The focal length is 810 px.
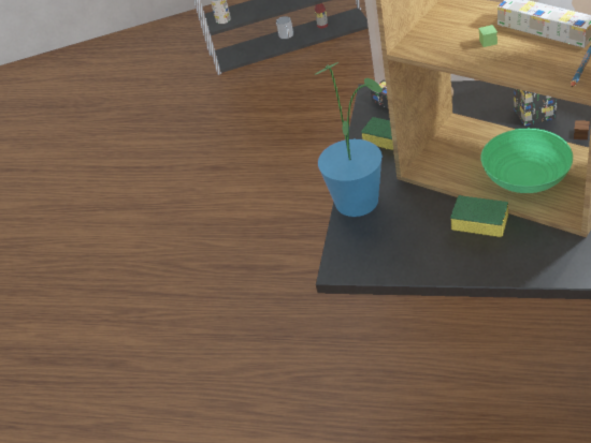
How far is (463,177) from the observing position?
170.8 centimetres

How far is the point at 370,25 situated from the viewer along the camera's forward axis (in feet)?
7.351

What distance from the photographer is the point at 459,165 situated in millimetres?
1737

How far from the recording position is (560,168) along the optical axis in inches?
64.85

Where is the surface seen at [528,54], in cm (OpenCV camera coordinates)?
(42.3, -30.5, 145.7)

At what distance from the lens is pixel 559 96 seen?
136.3 centimetres

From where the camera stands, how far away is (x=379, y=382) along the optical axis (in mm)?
2367

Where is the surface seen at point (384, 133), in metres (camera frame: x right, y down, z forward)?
(0.200, -0.198, 1.820)

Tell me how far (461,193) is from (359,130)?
33.9cm

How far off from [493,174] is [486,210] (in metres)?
0.119

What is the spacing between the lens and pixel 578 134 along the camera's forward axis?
1737 mm

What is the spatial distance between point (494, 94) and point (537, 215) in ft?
1.412

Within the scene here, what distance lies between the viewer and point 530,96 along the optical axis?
69.12 inches

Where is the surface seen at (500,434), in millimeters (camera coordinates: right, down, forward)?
(552, 576, 2178)

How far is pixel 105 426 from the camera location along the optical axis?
243.0 centimetres
